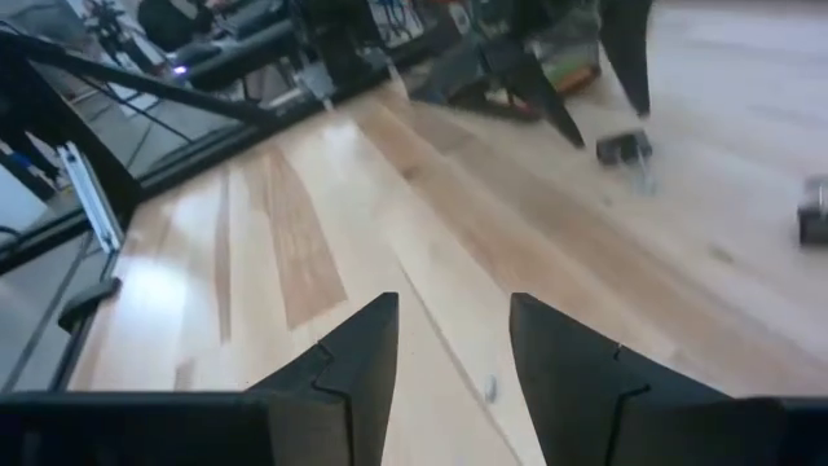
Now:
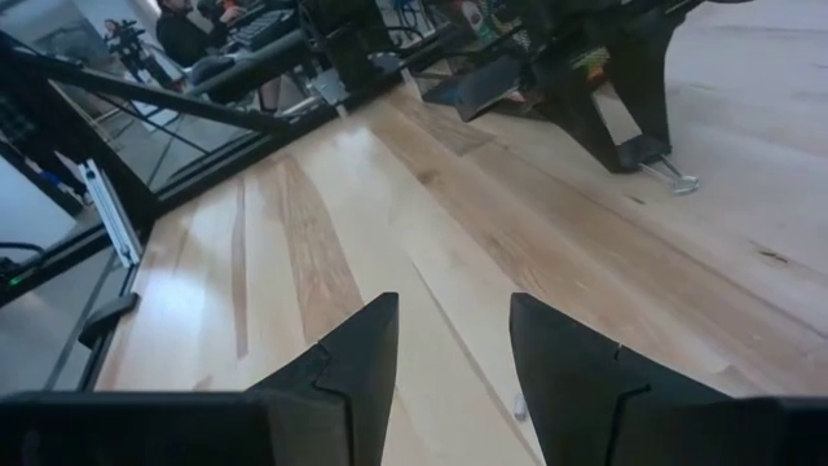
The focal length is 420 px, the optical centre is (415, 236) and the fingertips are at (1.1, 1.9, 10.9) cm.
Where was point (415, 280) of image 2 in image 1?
[398, 273]
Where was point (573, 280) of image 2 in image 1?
[545, 274]
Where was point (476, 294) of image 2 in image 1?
[455, 287]
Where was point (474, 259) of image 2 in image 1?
[454, 254]
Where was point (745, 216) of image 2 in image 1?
[701, 218]
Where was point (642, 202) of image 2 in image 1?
[609, 202]
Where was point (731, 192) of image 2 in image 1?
[690, 195]
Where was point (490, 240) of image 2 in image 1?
[470, 236]
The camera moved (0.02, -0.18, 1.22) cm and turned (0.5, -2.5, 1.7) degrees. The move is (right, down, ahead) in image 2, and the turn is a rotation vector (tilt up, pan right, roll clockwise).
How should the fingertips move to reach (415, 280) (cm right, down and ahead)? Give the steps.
In image 1: (398, 273)
Lens distortion: small
Without the rotation = (398, 273) rotated by (-0.5, 2.5, -1.7) degrees = (417, 277)
Parallax in y = 277 - 280 = -3 px, too small to triangulate
Depth ≈ 28.6 cm
Right of the camera = (x - centre x) * depth / focal length = (415 - 415) * 28.6 / 420 = 0.0 cm
Down from the camera = (y - centre y) * depth / focal length = (280 - 236) * 28.6 / 420 = 3.0 cm
From the fingertips = (right, down, depth) - fingertips = (0.0, 3.0, 28.6) - (1.1, 1.9, 10.9) = (-1.1, 1.1, 17.7) cm
Is that point where the fingertips would close? no
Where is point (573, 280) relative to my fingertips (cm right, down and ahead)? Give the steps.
In image 1: (545, 274)
Lens distortion: small
Without the rotation = (545, 274) rotated by (-0.5, 2.5, -1.7) degrees = (567, 274)
Parallax in x = 567 - 573 = -6 px, too small to triangulate
Depth ≈ 23.4 cm
Right of the camera = (x - centre x) * depth / focal length = (573 - 415) * 23.4 / 420 = 8.8 cm
Down from the camera = (y - centre y) * depth / focal length = (280 - 236) * 23.4 / 420 = 2.5 cm
From the fingertips = (right, down, depth) - fingertips = (8.8, 2.5, 23.4) - (1.1, 1.9, 10.9) = (7.7, 0.6, 12.5) cm
Is that point where the fingertips would close? no
